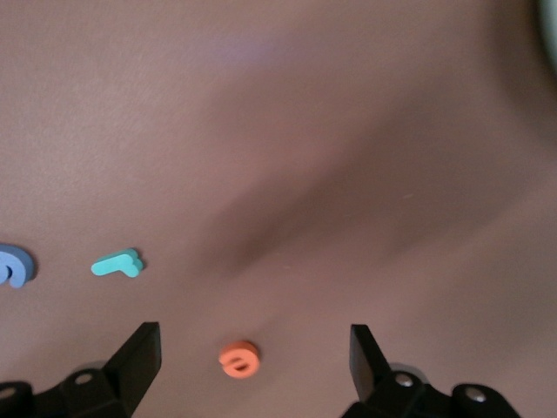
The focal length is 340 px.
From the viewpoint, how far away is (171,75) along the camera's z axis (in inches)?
6.87

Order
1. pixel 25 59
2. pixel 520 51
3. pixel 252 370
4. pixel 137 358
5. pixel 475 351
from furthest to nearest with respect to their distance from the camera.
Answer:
pixel 475 351, pixel 252 370, pixel 520 51, pixel 25 59, pixel 137 358

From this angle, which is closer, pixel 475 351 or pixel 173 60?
pixel 173 60

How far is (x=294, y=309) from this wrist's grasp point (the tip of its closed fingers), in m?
0.069

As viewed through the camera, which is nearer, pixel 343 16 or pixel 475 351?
pixel 343 16

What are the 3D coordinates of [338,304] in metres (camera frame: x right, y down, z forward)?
(0.039, 0.065, 0.231)

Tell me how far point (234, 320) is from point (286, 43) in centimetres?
17.3

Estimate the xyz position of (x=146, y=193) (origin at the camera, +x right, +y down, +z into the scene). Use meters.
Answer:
(-0.077, -0.010, 0.194)

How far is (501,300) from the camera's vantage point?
0.800 ft

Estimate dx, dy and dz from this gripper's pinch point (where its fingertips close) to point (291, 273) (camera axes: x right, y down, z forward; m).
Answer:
(0.018, -0.018, 0.056)

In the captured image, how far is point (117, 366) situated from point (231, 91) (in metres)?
0.137

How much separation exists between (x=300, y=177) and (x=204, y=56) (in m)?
0.083

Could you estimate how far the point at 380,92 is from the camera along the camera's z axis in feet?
0.616

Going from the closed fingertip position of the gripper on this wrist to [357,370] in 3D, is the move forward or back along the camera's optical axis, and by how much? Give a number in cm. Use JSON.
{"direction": "back", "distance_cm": 2.9}

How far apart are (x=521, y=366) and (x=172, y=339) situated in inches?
10.73

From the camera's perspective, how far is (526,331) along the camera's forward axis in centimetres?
25.6

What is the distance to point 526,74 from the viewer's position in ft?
0.626

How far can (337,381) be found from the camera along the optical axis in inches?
10.02

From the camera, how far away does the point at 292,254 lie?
0.215 meters

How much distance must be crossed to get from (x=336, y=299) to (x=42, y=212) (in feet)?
0.619

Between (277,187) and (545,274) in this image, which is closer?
(277,187)

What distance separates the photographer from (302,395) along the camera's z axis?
256 mm

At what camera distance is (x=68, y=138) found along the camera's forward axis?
18.0cm

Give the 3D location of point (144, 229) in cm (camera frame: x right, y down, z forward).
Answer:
(-8.1, 1.1, 20.1)

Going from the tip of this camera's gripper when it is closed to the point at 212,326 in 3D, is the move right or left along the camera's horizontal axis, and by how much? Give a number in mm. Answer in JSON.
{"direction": "left", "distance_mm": 35}

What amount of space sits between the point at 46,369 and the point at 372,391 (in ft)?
0.745

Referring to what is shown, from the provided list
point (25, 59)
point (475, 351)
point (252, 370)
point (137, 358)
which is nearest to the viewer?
point (137, 358)
